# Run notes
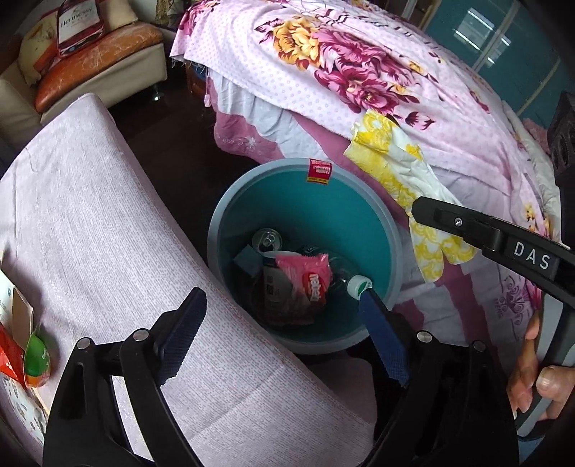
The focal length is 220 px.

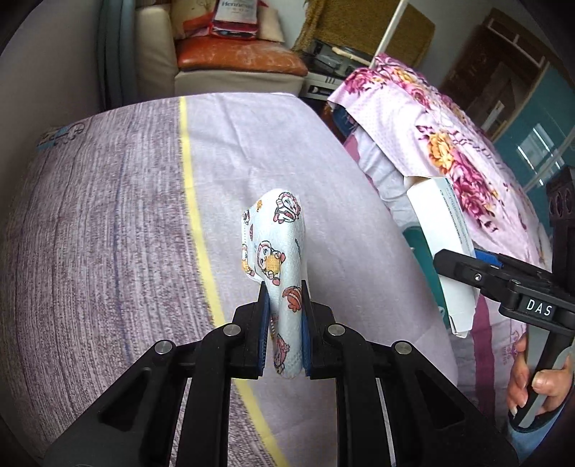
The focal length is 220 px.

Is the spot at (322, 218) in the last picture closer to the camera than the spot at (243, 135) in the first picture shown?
Yes.
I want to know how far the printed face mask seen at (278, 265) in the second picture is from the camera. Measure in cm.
10.3 centimetres.
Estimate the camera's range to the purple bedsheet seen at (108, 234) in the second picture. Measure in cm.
17.0 centimetres.
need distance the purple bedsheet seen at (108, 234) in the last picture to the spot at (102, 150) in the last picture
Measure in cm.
14.1 centimetres.
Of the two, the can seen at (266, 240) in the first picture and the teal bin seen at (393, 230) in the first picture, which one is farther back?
The can.
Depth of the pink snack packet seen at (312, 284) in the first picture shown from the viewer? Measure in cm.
30.2 centimetres.
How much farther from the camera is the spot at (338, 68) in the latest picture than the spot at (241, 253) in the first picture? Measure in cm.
85.9 centimetres.
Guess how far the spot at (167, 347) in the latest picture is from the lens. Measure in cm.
6.3 centimetres.
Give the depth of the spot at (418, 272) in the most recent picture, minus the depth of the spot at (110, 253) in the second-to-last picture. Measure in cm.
10.9 centimetres.
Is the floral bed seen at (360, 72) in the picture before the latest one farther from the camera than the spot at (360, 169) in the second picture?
No.
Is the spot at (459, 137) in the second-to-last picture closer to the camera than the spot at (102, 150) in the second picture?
Yes.
